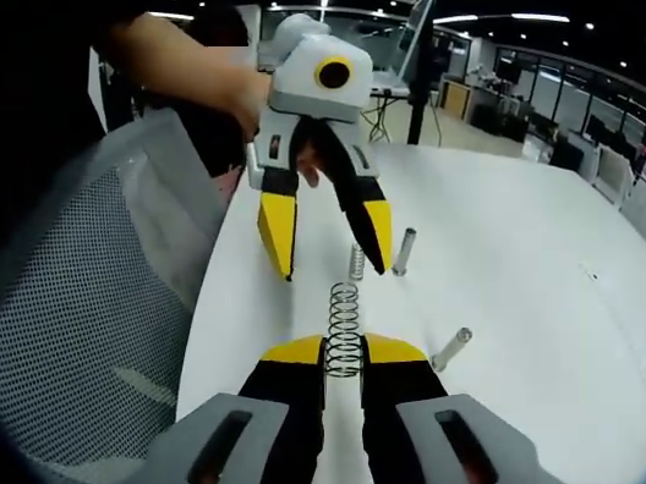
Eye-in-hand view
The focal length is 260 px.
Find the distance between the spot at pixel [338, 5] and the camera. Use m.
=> about 3.727 metres
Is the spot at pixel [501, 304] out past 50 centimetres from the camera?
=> nope
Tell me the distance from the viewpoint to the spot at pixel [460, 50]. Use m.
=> about 3.958 metres
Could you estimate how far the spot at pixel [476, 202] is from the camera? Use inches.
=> about 16.2 inches
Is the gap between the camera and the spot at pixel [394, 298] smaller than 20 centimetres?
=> nope
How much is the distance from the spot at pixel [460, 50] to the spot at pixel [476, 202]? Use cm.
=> about 608.1 centimetres
